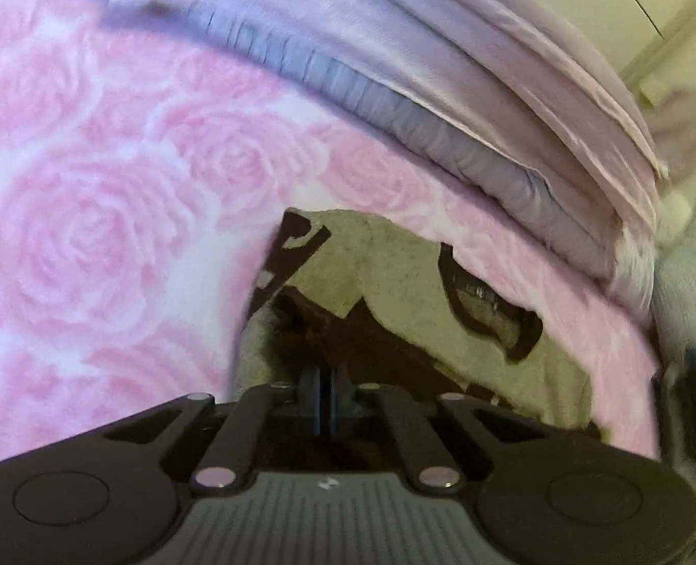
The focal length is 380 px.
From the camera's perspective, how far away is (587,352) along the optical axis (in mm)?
485

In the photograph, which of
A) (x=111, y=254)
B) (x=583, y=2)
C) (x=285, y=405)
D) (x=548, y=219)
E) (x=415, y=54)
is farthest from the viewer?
(x=583, y=2)

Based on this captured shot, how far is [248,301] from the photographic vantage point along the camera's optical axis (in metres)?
0.23

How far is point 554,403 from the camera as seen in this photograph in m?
0.35

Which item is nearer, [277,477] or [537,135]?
[277,477]

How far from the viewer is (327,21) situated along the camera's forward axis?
13.40 inches

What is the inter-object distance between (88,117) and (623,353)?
0.88 meters

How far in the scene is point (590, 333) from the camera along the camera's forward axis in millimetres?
526

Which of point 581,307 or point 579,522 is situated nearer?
point 579,522

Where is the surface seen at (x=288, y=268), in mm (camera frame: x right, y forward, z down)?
(-38, 237, -9)

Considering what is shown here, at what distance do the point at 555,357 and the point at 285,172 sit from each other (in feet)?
1.14

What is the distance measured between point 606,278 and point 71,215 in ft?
2.59

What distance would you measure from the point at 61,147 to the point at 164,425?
0.795 feet

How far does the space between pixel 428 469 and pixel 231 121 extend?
0.33 metres

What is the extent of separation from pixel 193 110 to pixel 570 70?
42.5cm

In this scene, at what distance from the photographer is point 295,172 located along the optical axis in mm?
318

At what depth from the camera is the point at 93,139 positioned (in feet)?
0.72

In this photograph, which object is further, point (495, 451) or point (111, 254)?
point (111, 254)

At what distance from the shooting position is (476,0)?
1.013ft

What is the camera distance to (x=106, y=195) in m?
0.21

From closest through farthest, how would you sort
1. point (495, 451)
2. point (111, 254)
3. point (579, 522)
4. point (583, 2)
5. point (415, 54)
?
point (579, 522) → point (495, 451) → point (111, 254) → point (415, 54) → point (583, 2)

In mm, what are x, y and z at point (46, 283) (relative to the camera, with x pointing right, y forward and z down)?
(-168, 161, 1)

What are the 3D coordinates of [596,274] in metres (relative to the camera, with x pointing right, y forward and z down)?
(0.467, 0.597, -0.013)
